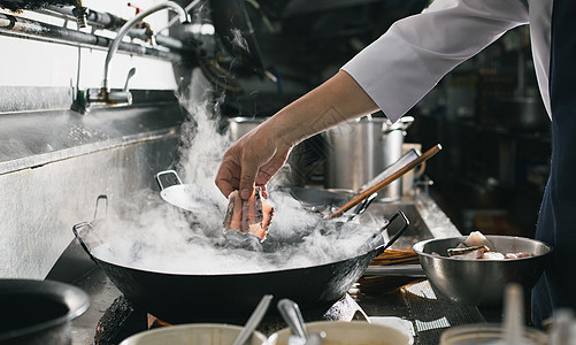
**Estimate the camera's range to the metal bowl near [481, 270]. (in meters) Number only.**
1.41

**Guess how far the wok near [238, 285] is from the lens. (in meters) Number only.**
1.29

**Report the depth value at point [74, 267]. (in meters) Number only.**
1.78

